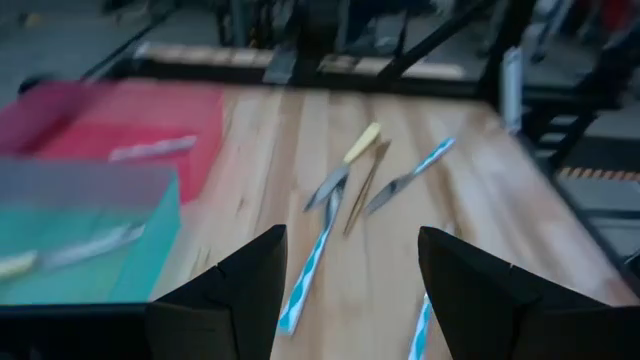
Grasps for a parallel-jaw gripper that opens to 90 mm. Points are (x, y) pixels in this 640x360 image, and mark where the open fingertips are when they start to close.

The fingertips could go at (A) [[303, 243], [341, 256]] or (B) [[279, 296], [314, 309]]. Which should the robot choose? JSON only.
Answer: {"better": "B", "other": "slips"}

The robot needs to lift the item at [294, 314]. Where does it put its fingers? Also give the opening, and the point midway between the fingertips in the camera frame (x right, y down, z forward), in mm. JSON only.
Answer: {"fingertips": [[278, 288], [320, 305]], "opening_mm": 43, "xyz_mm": [-22, 104, 297]}

